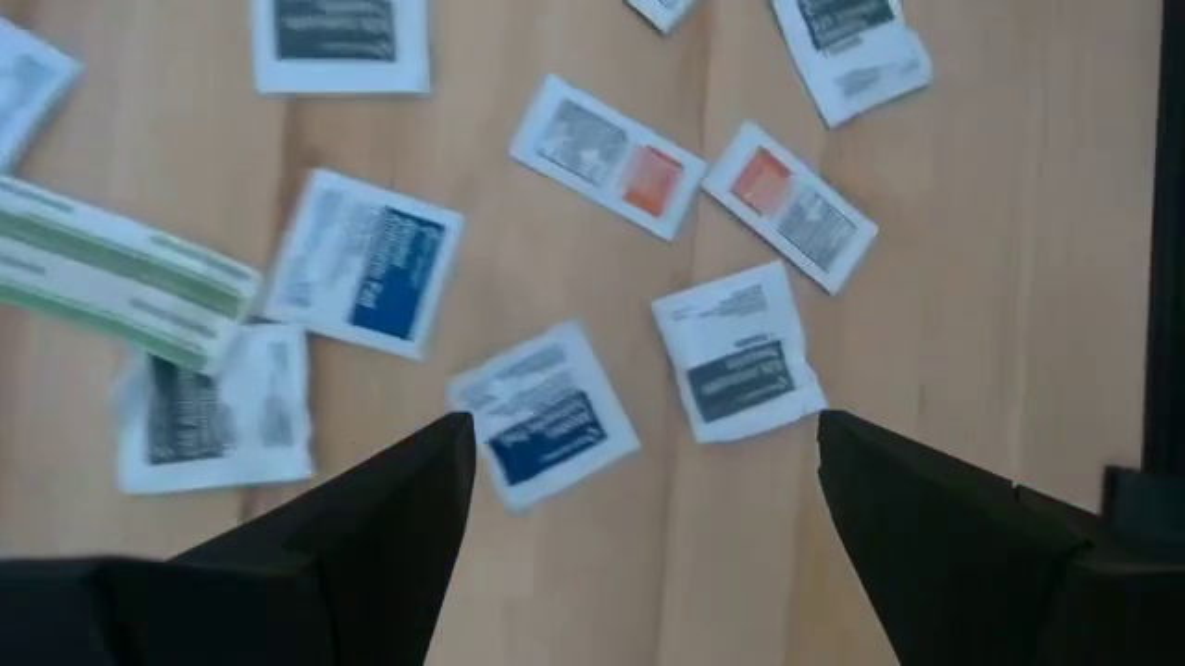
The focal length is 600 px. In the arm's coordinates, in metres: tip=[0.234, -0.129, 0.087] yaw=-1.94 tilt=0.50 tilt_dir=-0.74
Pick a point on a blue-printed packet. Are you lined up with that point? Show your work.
Blue-printed packet: pixel (537, 396)
Going straight down, the gripper lands at: (575, 426)
Error right in the image ≈ -0.013 m
Error up in the image ≈ 0.010 m
Image right, in the arm's axes = (cos(yaw), sin(yaw)) = (cos(-1.94), sin(-1.94)) = (-0.361, -0.933)
Image up, in the arm's axes = (-sin(yaw), cos(yaw)) = (0.933, -0.361)
Move = error right · image right + error up · image up = -0.013 · (-0.361, -0.933) + 0.010 · (0.933, -0.361) = (0.014, 0.009) m
Goal = tip + move = (0.234, -0.129) + (0.014, 0.009) = (0.248, -0.120) m
Length of the move = √(0.014² + 0.009²) = 0.017 m
Lined up (within 0.02 m)? 0.017 < 0.02, so yes
